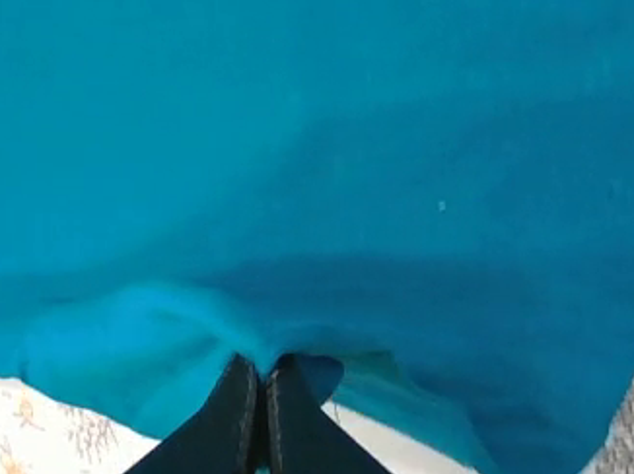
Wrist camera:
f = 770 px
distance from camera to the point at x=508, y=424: 9.3 in
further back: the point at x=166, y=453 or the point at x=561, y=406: the point at x=561, y=406
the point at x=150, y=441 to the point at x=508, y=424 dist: 6.1 in
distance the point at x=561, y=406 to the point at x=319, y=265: 3.5 in
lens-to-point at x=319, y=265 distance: 10.3 in
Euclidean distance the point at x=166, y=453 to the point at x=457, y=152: 6.3 in
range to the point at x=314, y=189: 10.2 in
